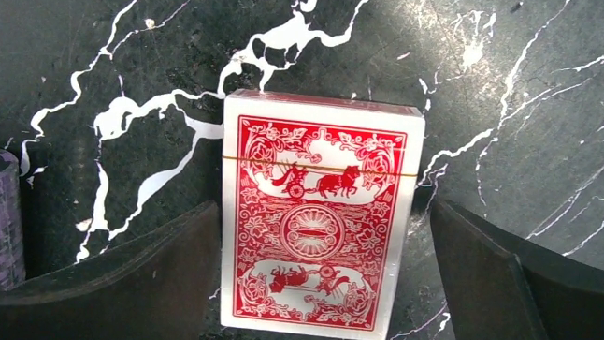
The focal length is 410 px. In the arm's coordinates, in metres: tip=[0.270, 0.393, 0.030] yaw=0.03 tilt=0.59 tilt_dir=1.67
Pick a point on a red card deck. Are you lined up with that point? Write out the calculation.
Red card deck: pixel (322, 155)
Spot straight below the gripper: (327, 206)
Error right in the picture ≈ -0.001 m
Error up in the picture ≈ 0.022 m
Picture right, in the arm's axes = (cos(yaw), sin(yaw)) = (cos(0.03), sin(0.03)) = (1.000, 0.030)
Picture up, in the arm's axes = (-sin(yaw), cos(yaw)) = (-0.030, 1.000)
Move = error right × picture right + error up × picture up = -0.001 × (1.000, 0.030) + 0.022 × (-0.030, 1.000) = (-0.002, 0.022) m
Goal = tip + move = (0.270, 0.393) + (-0.002, 0.022) = (0.268, 0.415) m
Length of the move = √((-0.002)² + 0.022²) = 0.022 m
Lined up (within 0.02 m)? 0.022 ≥ 0.02, so no
